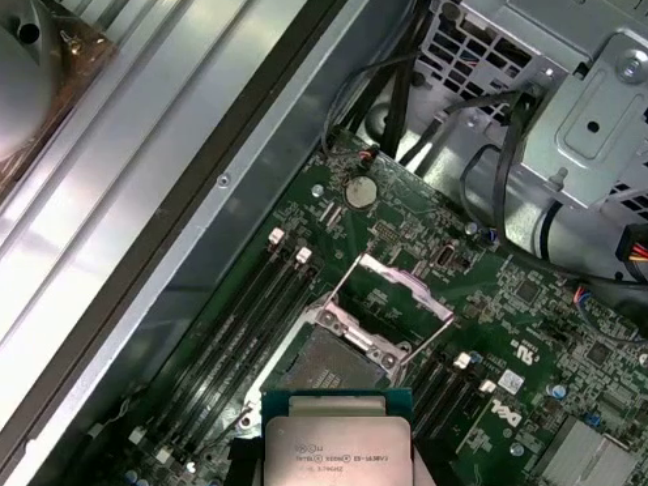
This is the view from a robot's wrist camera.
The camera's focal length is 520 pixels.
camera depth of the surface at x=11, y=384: 0.343 meters
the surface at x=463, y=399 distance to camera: 0.317 meters
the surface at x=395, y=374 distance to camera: 0.321 meters
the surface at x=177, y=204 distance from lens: 0.182 meters
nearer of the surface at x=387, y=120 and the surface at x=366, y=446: the surface at x=366, y=446
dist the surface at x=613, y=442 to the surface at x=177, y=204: 0.297 meters
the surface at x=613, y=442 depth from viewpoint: 0.315 meters
